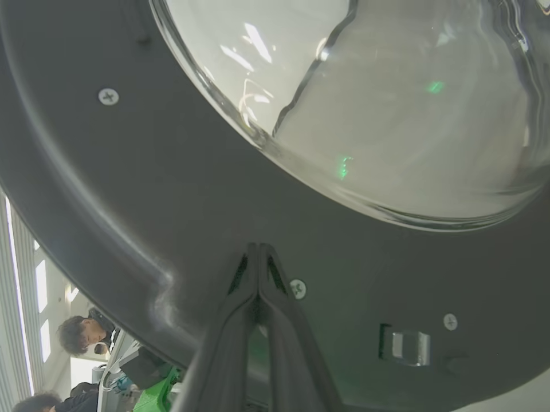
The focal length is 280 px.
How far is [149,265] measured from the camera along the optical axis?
3.90 inches

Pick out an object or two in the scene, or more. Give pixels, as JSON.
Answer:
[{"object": "door latch", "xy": [405, 347]}, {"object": "bowl", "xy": [370, 103]}]

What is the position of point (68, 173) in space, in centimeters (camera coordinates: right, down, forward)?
(-7.5, -1.2, 9.7)

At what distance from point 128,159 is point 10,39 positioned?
6.9 centimetres

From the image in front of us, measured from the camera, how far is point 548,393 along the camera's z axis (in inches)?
15.63

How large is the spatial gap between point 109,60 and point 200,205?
0.243 feet

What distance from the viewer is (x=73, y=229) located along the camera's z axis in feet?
0.317

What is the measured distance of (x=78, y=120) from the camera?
102 mm

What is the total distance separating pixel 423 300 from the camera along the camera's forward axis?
0.138 metres

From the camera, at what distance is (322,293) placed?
0.402 ft

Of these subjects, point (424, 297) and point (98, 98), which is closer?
point (98, 98)

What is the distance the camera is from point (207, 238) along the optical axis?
0.356 ft

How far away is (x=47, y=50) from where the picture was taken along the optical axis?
0.341 ft

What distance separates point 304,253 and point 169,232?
57 millimetres

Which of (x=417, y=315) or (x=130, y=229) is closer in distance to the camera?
(x=130, y=229)

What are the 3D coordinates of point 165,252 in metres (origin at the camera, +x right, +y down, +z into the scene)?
(-0.040, 0.017, 0.101)
